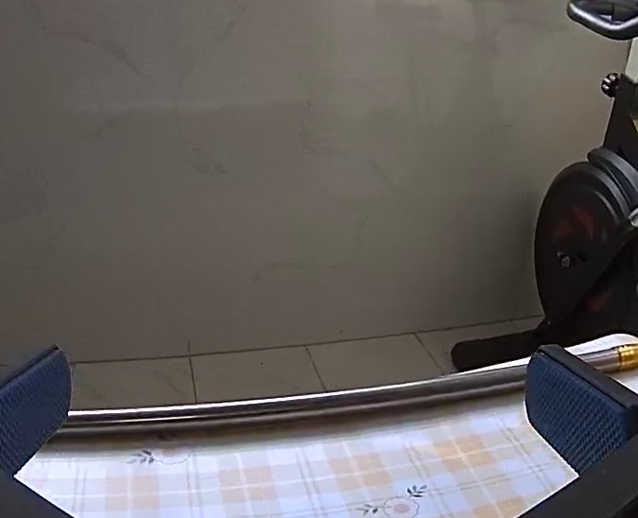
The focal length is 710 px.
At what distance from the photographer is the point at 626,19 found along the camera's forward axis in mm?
1100

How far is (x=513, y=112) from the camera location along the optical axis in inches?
68.24

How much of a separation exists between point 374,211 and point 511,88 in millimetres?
469

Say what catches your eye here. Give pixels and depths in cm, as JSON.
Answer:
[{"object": "checked tablecloth", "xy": [290, 468], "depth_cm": 65.3}]

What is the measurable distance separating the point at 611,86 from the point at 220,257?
3.240 ft

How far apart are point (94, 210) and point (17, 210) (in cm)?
18.4

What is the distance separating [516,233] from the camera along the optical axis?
6.109ft

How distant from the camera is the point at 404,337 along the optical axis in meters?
1.88

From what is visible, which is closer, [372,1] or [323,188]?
[372,1]

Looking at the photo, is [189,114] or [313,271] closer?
[189,114]

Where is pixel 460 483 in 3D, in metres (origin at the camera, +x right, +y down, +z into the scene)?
(0.131, 0.210, 0.626)

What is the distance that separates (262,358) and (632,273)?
91.6cm

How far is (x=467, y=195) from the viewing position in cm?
178.6

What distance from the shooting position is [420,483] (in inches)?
24.75

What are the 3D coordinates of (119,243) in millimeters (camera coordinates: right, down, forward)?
(-470, -32, 1629)

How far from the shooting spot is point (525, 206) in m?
1.84

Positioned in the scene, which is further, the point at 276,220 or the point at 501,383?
the point at 276,220

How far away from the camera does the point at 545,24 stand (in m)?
1.67
